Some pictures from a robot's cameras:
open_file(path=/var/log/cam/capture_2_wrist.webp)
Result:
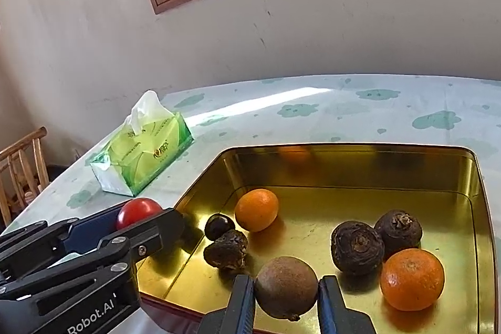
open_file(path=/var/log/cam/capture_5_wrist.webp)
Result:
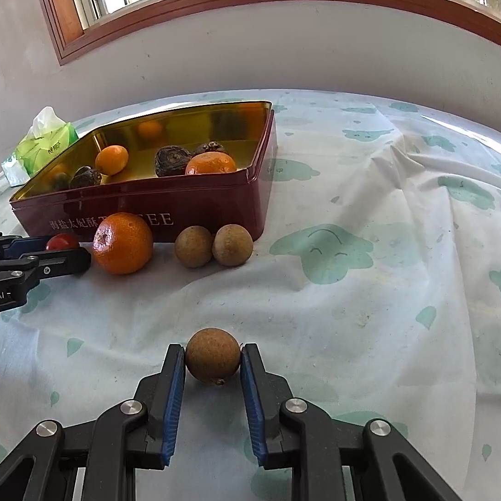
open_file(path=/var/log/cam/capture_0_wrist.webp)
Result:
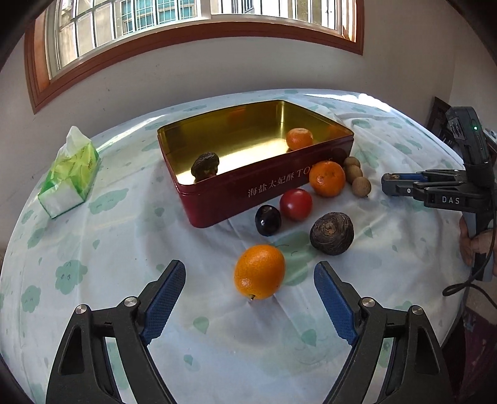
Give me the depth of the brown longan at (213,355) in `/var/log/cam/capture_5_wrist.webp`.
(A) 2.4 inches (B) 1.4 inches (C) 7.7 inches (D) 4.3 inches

D

